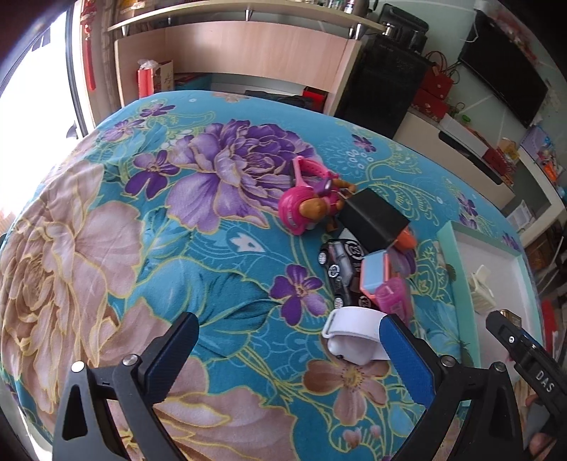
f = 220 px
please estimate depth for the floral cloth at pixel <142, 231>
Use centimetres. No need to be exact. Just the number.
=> 16
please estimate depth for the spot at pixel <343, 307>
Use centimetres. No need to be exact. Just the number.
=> 14
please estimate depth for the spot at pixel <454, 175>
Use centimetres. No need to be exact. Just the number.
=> 114
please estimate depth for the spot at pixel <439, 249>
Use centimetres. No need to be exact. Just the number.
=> 24
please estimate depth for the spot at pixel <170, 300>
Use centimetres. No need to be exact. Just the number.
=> 14
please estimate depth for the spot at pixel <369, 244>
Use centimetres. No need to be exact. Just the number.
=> 17
